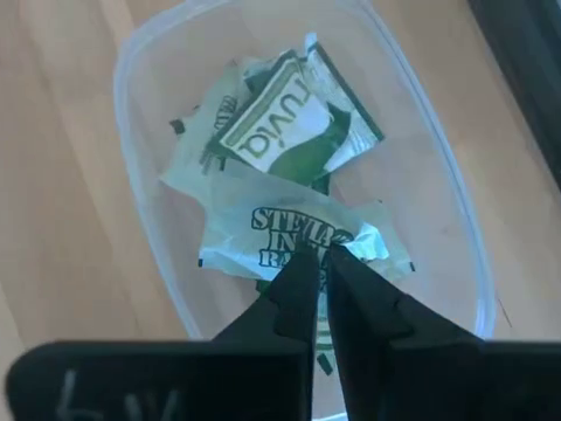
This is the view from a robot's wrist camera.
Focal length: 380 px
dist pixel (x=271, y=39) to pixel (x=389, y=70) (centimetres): 5.3
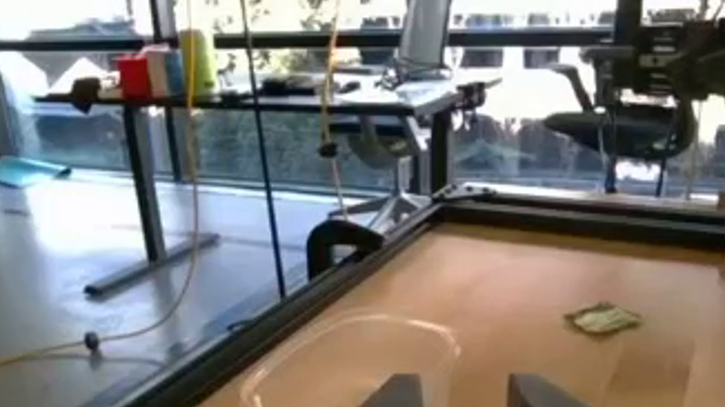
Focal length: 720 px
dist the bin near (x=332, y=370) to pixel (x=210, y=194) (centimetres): 351.1
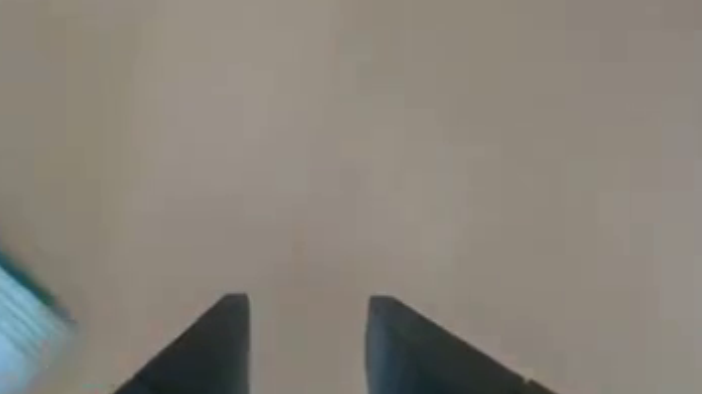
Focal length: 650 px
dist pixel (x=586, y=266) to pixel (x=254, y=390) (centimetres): 9.6
